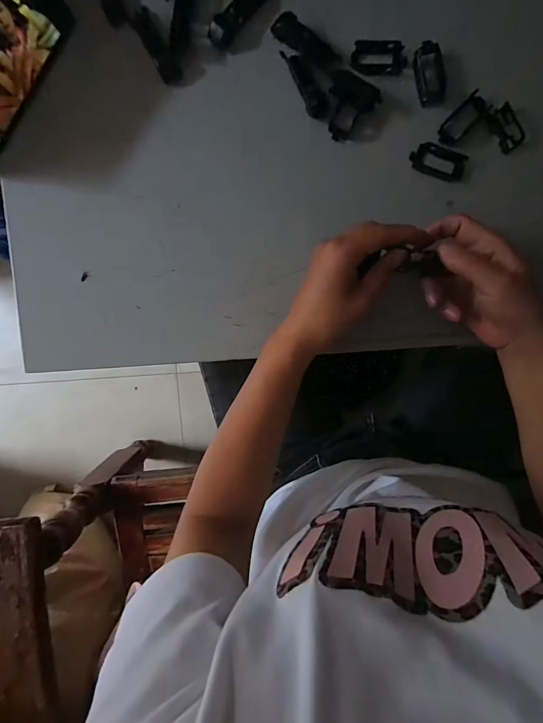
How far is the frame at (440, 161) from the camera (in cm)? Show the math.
Edge pixels: (409, 154), (464, 174)
Actual span ≈ 5.3 cm
Span in pixels = √((464 - 409)² + (174 - 154)²) = 59 px
Focal length ≈ 370 px
Distance from the camera = focal length × actual span / span in pixels = 370 × 5.3 / 59 = 33.2 cm
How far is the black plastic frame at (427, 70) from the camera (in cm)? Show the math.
Edge pixels: (424, 41), (435, 106)
Actual span ≈ 6.0 cm
Span in pixels = √((435 - 424)² + (106 - 41)²) = 66 px
Distance from the camera = focal length × actual span / span in pixels = 370 × 6.0 / 66 = 33.6 cm
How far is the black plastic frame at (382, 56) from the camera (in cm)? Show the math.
Edge pixels: (350, 58), (407, 58)
Actual span ≈ 5.2 cm
Span in pixels = 407 - 350 = 57 px
Distance from the camera = focal length × actual span / span in pixels = 370 × 5.2 / 57 = 33.8 cm
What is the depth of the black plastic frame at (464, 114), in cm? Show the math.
Edge pixels: (440, 143), (484, 99)
Actual span ≈ 5.7 cm
Span in pixels = √((484 - 440)² + (143 - 99)²) = 62 px
Distance from the camera = focal length × actual span / span in pixels = 370 × 5.7 / 62 = 34.0 cm
